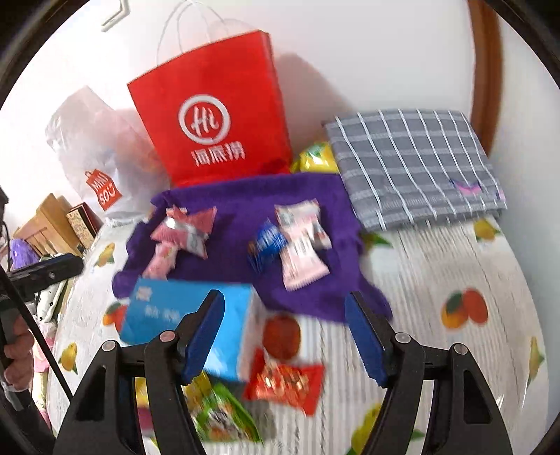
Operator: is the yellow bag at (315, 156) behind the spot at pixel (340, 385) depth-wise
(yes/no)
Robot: Yes
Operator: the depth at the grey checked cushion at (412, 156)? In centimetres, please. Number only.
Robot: 30.5
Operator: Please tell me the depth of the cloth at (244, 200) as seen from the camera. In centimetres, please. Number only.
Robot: 36.3
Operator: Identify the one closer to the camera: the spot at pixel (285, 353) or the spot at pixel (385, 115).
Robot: spot at pixel (285, 353)
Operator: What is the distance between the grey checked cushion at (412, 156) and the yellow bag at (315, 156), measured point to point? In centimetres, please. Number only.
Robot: 17.3
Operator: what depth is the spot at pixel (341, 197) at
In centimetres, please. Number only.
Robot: 29.1
